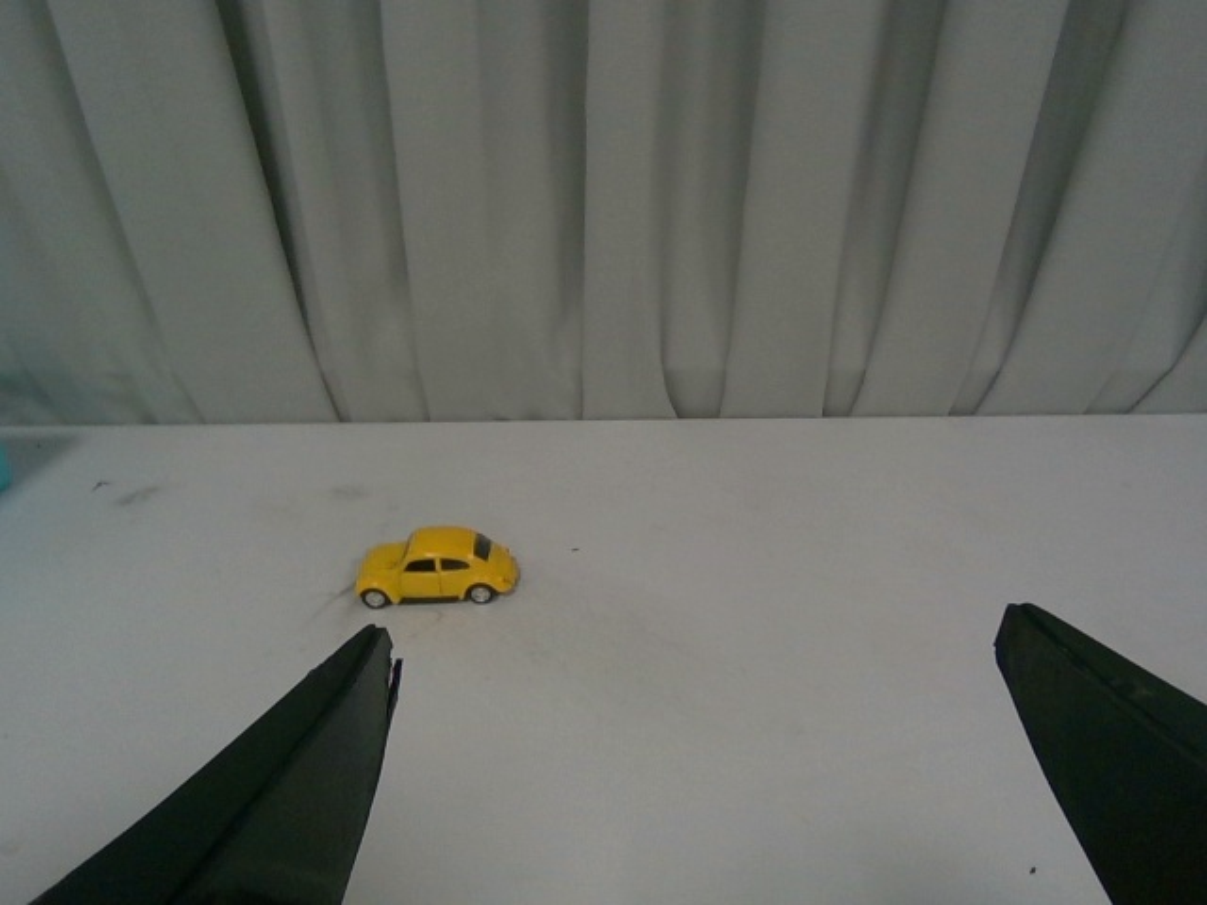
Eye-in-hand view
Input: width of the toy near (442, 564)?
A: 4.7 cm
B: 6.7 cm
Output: A
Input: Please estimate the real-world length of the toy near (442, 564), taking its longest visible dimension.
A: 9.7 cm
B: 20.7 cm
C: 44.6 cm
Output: A
